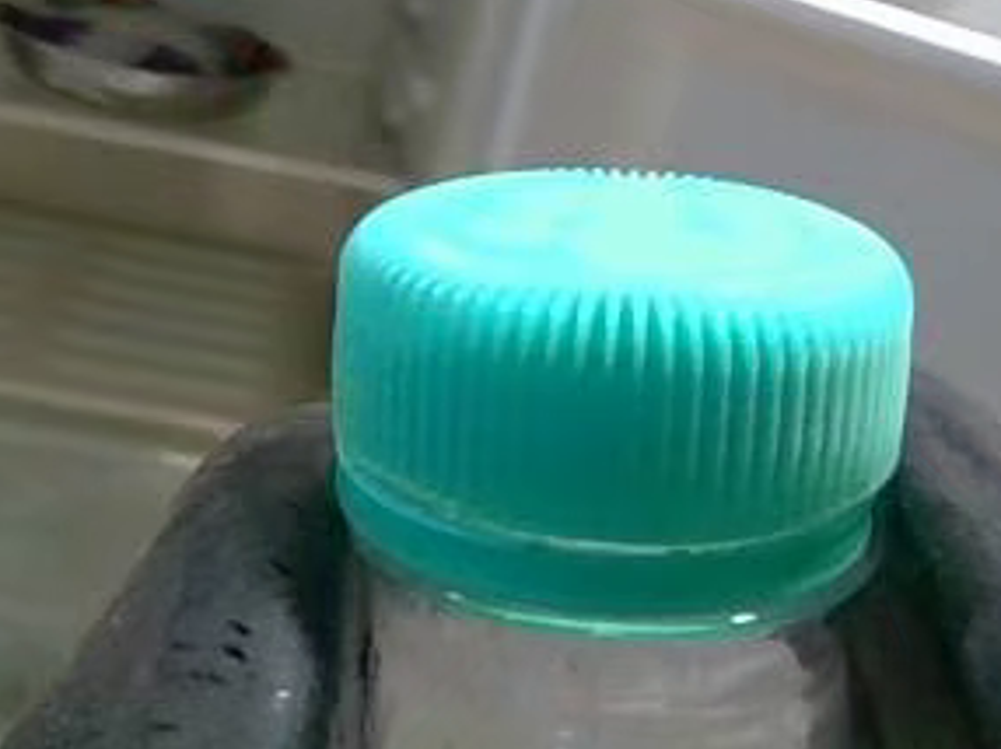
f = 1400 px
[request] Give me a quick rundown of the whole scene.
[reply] Close-up of a bottle with a bright teal screw cap, sitting between two dark gripper fingers. Behind it is a blurry, pale interior with a ledge and ridged panel on the left, plus a shiny bowl-like item at the upper left.
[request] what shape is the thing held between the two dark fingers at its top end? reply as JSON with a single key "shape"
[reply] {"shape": "short cylinder"}
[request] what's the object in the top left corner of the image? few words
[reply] a shallow, shiny bowl or dish
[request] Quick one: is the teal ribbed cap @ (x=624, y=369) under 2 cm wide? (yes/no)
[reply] no
